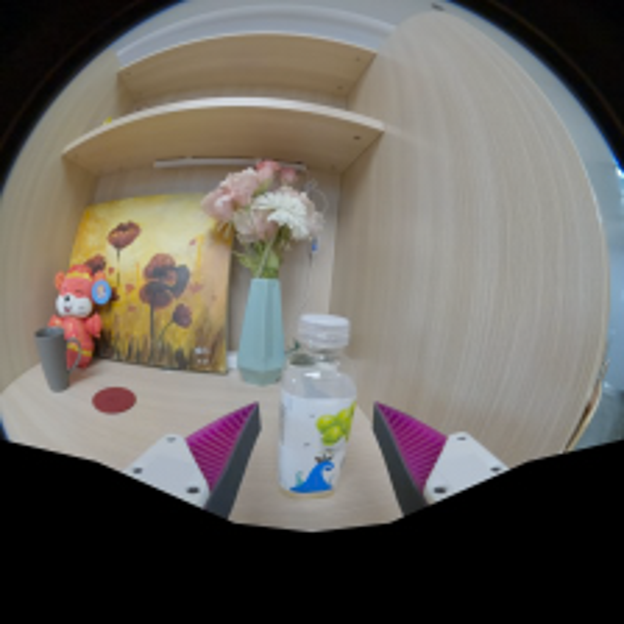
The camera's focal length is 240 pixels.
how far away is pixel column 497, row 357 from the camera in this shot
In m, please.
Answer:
~0.150 m
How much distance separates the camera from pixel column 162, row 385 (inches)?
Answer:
~14.9 in
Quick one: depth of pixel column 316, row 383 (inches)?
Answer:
~6.9 in
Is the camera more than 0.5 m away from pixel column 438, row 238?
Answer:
no
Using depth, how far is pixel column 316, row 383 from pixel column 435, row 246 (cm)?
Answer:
~19.0 cm
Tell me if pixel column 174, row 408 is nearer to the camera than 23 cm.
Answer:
no
